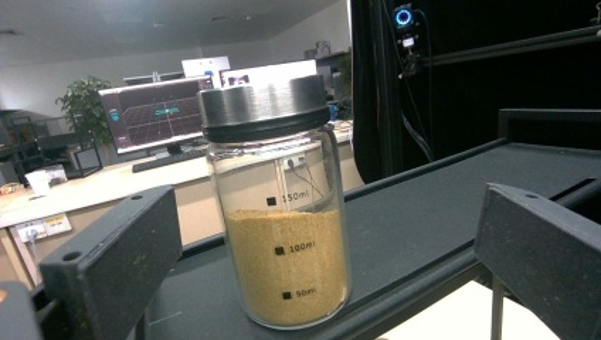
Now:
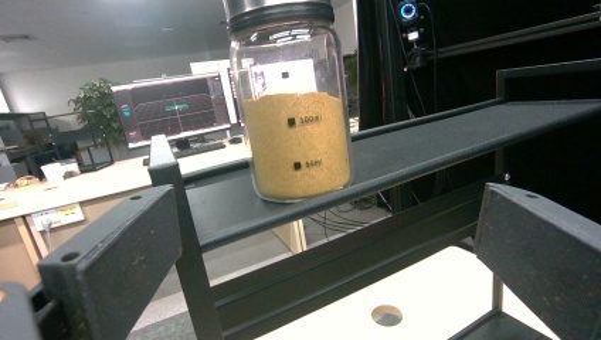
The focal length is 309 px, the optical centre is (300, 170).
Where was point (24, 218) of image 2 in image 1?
[8, 230]
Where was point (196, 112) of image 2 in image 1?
[187, 116]
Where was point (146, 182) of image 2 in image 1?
[136, 189]
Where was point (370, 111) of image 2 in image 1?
[364, 116]
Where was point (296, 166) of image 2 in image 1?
[286, 296]
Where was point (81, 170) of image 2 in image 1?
[68, 177]
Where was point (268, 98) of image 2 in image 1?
[252, 222]
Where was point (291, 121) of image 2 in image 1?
[279, 250]
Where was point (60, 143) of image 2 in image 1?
[46, 148]
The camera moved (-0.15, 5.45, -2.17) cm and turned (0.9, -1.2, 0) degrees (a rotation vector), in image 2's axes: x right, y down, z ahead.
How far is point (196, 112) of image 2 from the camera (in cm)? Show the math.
Match in image 1: (187, 116)
Lens distortion: small
With the camera's turn undone = (187, 116) rotated by (-0.9, 1.2, 0) degrees = (195, 121)
Disparity in y = 121 − 112 = 9 px, too small to triangulate
Depth ≈ 199.1 cm
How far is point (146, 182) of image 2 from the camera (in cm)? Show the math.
Match in image 1: (136, 189)
Lens distortion: small
With the camera's turn undone = (136, 189) rotated by (-0.9, 1.2, 0) degrees = (144, 194)
Disparity in y = 194 − 182 = 12 px
Pixels from centre = 194 − 170 = 24 px
Depth = (focal length × move down − pixels from centre × move ahead) ÷ disparity = (309 × 5.45 − 24 × (-2.17)) ÷ 12 = (1684.05 − (-52.08)) ÷ 12 = 1736.13 ÷ 12 = 144.7 cm
